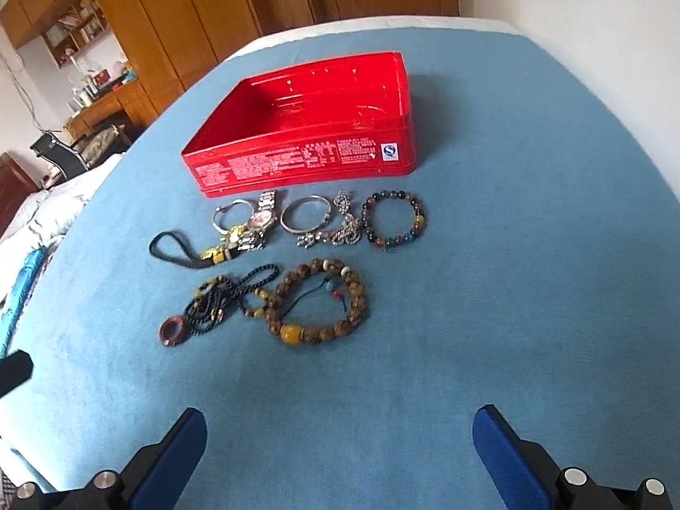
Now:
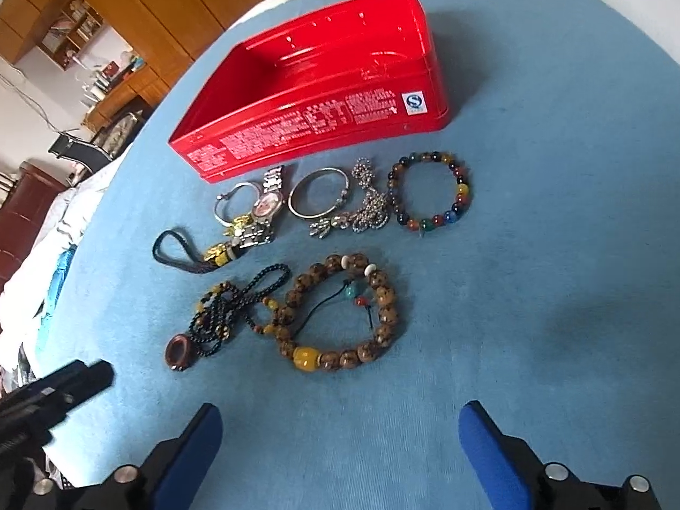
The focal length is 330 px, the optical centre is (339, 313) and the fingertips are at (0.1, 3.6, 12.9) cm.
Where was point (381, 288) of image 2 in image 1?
[353, 283]
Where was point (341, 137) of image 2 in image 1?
[327, 173]
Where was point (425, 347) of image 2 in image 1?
[385, 328]
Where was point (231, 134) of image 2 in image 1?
[238, 157]
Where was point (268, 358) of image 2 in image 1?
[256, 335]
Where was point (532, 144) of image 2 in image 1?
[482, 191]
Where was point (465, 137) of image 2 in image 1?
[427, 182]
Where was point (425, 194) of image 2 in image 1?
[390, 222]
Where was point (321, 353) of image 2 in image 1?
[304, 329]
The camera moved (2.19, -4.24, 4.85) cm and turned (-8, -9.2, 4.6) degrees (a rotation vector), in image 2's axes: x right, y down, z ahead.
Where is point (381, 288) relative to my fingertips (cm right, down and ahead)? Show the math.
Match in image 1: (353, 283)
Lens distortion: small
Corrected for the turn = (353, 283) rotated by (8, 9.2, -4.6) degrees = (403, 231)
Parallax in y = 231 − 288 = -57 px
Pixels from centre = 231 − 313 = -82 px
Depth = (focal length × move down − pixels from centre × move ahead) / parallax = (330 × (-4.24) − (-82) × 4.85) / (-57) = (-1399.2 − (-397.7)) / (-57) = -1001.5 / (-57) = 17.6 cm
Right of the camera = (x − centre x) × depth / focal length = (381 − 339) × 17.6 / 330 = 2.2 cm
Down from the camera = (y − centre y) × depth / focal length = (288 − 313) × 17.6 / 330 = -1.3 cm
Offset = (right, down, depth) − fingertips = (2.2, -1.3, 17.6) − (0.1, 3.6, 12.9) = (2.1, -4.9, 4.7) cm
If I closed now, would that point be between the fingertips? no
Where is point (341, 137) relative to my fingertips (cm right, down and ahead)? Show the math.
Match in image 1: (327, 173)
Lens distortion: too large to triangulate
Depth ≈ 23.6 cm
Right of the camera ≈ 0.2 cm
Down from the camera ≈ -14.1 cm
Offset = (right, down, depth) − fingertips = (0.2, -14.1, 23.6) − (0.1, 3.6, 12.9) = (0.1, -17.7, 10.7) cm
If I closed now, would that point be between the fingertips? no
